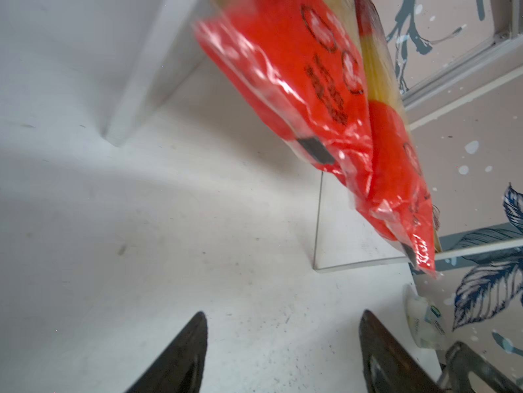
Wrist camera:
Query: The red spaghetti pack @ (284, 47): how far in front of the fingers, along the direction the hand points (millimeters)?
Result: roughly 26 mm
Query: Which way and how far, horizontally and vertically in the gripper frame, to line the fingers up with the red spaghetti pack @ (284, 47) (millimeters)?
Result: 2 mm to the right, then 95 mm up
